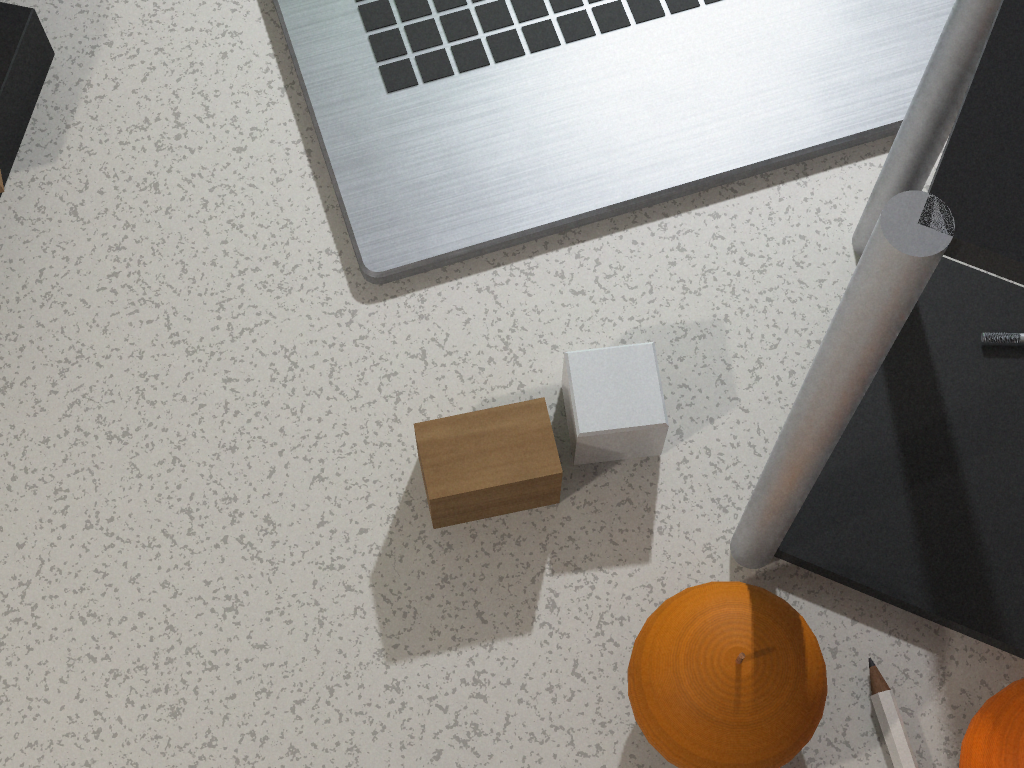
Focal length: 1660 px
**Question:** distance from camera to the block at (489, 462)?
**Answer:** About 73.0 cm from the camera.

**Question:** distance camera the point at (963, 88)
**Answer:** Somewhere near 66.9 cm.

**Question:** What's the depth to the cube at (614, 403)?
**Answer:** It's about 74.4 cm away.

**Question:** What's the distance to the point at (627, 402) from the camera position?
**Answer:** Roughly 74.5 cm.

